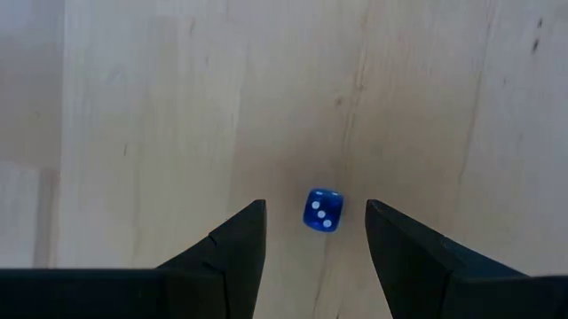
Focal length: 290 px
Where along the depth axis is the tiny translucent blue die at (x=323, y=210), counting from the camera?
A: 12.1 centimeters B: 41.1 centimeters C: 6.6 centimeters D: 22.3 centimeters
A

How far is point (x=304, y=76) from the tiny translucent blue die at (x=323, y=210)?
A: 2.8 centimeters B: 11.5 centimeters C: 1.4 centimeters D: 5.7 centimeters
D

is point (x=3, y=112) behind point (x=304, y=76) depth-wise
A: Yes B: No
A

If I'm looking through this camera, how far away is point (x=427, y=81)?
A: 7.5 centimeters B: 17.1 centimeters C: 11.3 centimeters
C

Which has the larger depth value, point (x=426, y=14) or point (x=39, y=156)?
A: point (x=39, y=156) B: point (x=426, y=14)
A

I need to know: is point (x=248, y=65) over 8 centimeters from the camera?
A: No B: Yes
B

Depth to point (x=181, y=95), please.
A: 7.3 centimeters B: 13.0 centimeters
B

